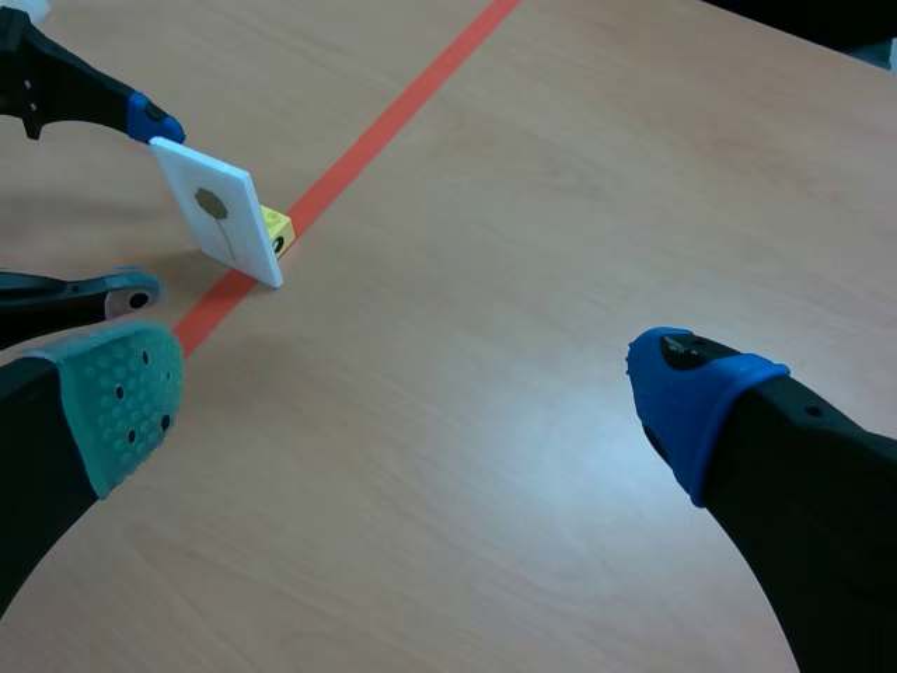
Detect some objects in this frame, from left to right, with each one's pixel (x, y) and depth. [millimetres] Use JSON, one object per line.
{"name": "white square tile", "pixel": [217, 201], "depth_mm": 282}
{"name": "yellow block", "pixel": [279, 226], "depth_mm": 331}

